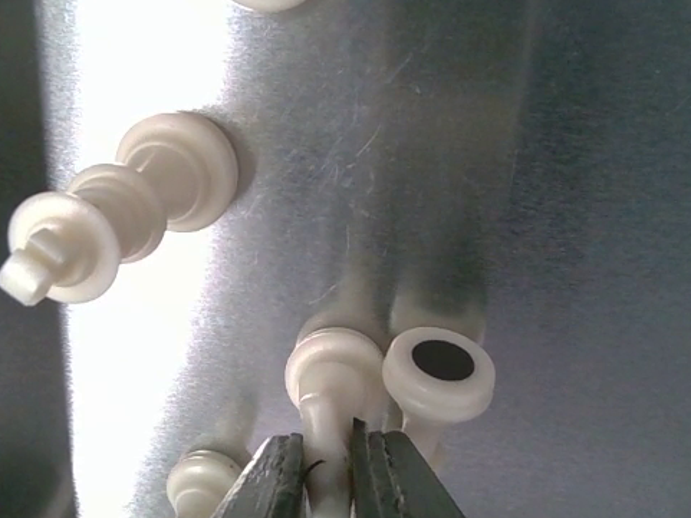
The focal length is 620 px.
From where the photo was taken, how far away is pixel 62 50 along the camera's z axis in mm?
96

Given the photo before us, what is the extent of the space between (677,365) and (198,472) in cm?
8.7

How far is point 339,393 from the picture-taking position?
0.327ft

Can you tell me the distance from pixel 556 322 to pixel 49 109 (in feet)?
0.300

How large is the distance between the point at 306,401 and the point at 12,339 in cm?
6.3

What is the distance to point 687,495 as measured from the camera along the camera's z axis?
112mm

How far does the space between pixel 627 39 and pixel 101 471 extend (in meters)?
0.124

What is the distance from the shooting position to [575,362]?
106mm

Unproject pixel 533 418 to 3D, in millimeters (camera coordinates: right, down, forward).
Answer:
(33, 28, 110)

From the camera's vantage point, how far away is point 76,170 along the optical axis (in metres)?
0.104

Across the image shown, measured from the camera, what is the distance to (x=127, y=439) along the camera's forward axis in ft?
0.404

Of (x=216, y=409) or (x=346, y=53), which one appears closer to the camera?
(x=346, y=53)

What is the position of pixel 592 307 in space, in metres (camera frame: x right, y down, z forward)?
(0.040, 0.008, 0.102)

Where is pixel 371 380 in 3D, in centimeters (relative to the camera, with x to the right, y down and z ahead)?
(0.4, 2.1, 10.6)

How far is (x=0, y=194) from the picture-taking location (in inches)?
4.20

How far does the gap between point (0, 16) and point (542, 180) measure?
0.293 feet

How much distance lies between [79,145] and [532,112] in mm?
73

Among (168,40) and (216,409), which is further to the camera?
(216,409)

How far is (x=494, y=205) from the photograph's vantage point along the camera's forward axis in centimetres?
9.8

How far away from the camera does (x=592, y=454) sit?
111 mm

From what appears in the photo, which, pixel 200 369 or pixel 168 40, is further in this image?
pixel 200 369
